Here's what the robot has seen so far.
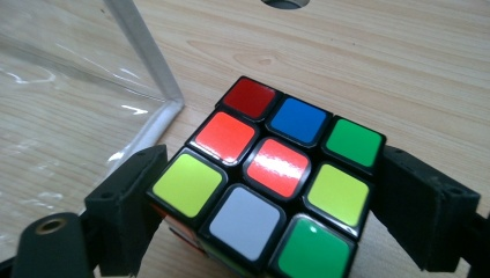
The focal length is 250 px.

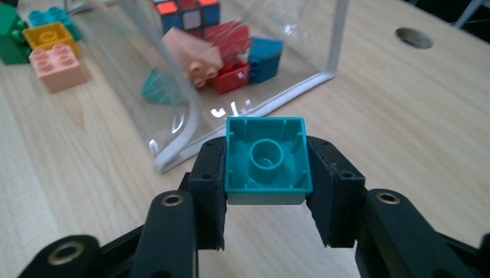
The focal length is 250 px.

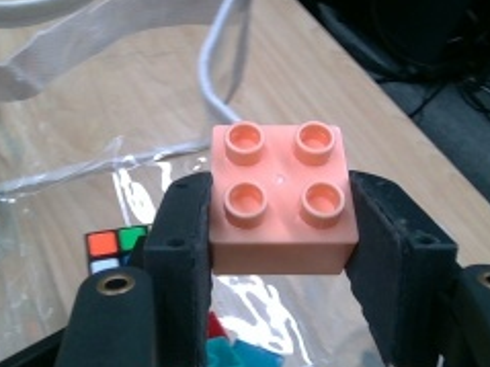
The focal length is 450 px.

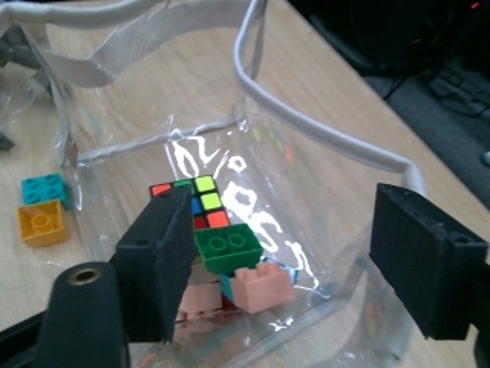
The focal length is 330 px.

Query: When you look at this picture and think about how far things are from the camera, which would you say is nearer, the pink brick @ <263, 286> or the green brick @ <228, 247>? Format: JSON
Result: {"estimate": "pink brick"}
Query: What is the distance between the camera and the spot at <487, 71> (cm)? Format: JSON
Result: {"estimate_cm": 181.3}
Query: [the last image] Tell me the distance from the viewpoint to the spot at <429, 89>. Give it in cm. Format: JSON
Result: {"estimate_cm": 167.6}
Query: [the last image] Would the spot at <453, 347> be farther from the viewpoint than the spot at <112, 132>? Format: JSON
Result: {"estimate": false}
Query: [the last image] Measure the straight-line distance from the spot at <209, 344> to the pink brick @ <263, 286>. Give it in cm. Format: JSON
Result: {"estimate_cm": 9.9}
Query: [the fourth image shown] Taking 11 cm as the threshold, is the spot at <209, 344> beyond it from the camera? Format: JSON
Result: {"estimate": true}
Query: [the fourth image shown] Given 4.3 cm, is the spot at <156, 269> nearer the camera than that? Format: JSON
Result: {"estimate": false}
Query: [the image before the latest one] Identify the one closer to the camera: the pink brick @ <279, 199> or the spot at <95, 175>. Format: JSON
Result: {"estimate": "pink brick @ <279, 199>"}
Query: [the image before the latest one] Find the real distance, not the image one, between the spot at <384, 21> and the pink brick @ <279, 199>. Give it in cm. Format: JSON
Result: {"estimate_cm": 169.1}
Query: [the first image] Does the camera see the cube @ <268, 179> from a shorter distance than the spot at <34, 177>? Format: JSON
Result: {"estimate": true}
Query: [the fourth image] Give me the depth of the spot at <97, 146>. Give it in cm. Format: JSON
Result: {"estimate_cm": 36.1}
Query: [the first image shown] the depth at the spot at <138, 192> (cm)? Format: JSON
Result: {"estimate_cm": 6.8}
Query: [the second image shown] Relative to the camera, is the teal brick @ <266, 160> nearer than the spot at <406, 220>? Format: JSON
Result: {"estimate": false}
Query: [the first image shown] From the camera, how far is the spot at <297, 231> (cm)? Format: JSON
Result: {"estimate_cm": 6.1}
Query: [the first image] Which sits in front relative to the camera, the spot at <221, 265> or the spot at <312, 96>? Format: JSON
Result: {"estimate": "spot at <221, 265>"}
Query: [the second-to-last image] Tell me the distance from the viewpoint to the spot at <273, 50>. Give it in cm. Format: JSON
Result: {"estimate_cm": 52.7}
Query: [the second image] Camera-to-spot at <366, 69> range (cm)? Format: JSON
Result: {"estimate_cm": 28.2}
